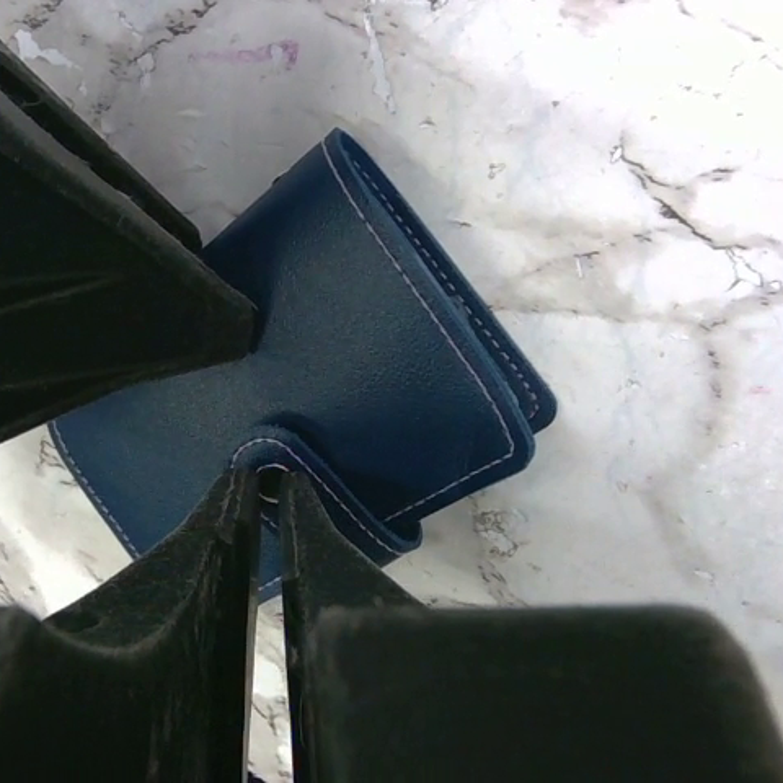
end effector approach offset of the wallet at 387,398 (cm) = 1
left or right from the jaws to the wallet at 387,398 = right
